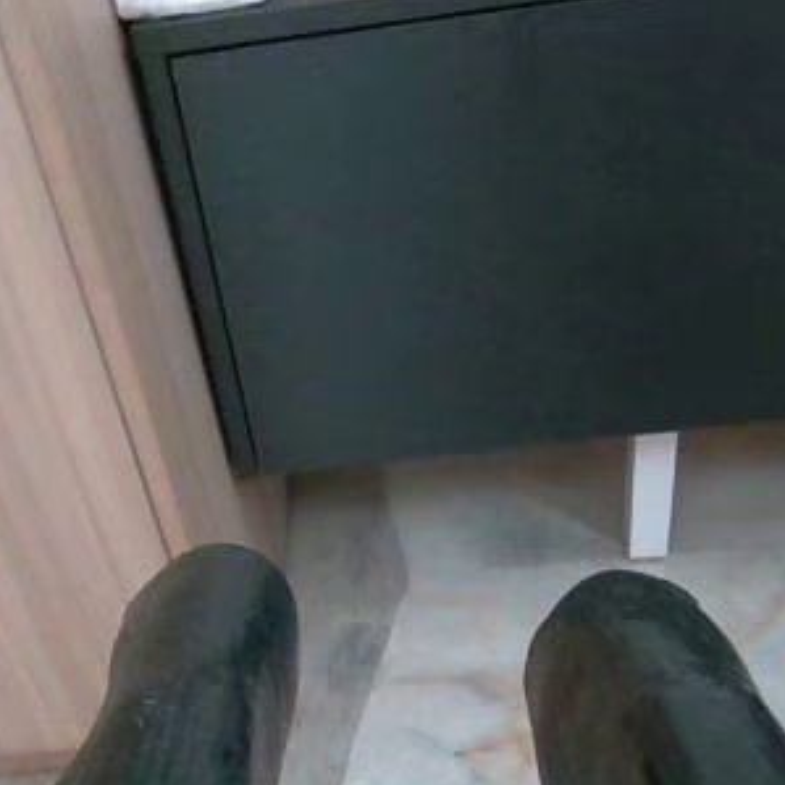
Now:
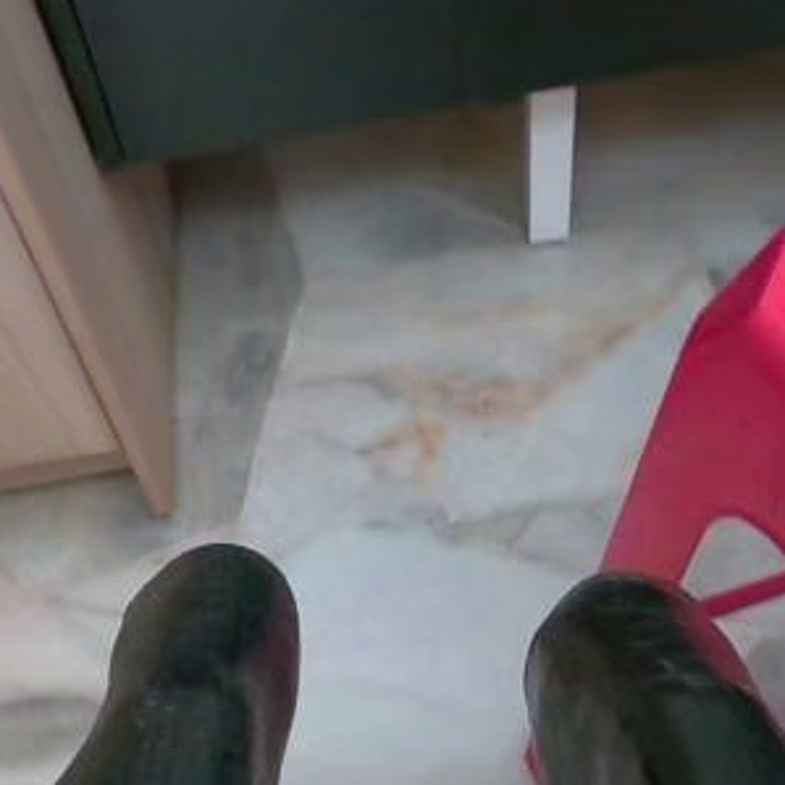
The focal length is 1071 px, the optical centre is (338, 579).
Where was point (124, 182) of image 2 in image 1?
[251, 484]
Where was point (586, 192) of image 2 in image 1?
[686, 513]
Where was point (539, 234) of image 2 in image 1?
[639, 551]
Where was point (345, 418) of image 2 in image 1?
[443, 718]
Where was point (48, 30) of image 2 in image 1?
[206, 358]
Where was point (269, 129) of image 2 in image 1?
[394, 450]
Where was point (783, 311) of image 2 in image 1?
out of view
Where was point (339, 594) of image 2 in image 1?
out of view
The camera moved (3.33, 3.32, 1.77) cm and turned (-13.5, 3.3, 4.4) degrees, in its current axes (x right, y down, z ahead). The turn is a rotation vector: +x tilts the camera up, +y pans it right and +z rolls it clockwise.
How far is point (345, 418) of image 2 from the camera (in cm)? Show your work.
Same point in image 1: (443, 718)
Lens distortion: small
With the camera's turn undone = (443, 718) rotated by (13.5, -3.3, -4.4) degrees = (381, 459)
Parallax in y = 459 − 418 = 41 px
Pixels from centre = 459 − 579 = -120 px
Depth = (focal length × move down − pixels from centre × move ahead) ÷ parallax = (1071 × 3.32 − (-120) × 1.77) ÷ 41 = (3555.72 − (-212.4)) ÷ 41 = 3768.12 ÷ 41 = 91.9 cm
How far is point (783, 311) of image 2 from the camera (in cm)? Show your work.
Same point in image 1: out of view, so can't triangulate
Estimated depth ≈ 33.9 cm
